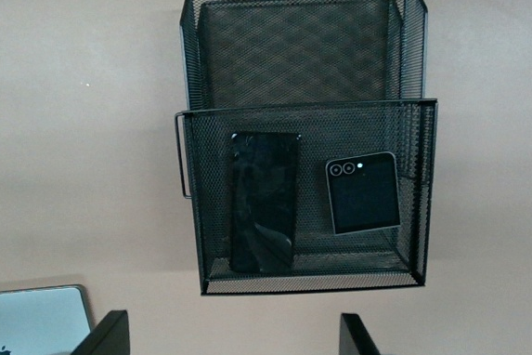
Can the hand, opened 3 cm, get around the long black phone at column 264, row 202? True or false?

False

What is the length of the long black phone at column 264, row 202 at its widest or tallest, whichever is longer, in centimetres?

15.2 cm

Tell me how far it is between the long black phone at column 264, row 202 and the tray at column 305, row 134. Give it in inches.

3.3 in

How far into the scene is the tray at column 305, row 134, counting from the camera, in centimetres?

37.5 cm

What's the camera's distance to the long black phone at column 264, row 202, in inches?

15.0 in

